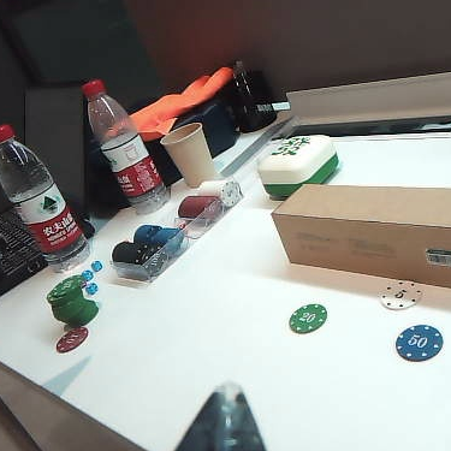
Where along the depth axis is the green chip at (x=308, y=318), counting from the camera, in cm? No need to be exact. about 53 cm
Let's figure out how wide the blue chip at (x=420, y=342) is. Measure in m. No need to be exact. about 0.04 m
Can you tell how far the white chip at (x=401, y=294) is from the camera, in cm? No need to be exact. about 51 cm
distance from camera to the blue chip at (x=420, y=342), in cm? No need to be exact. about 45 cm
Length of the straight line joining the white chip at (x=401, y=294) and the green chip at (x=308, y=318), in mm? about 91 mm
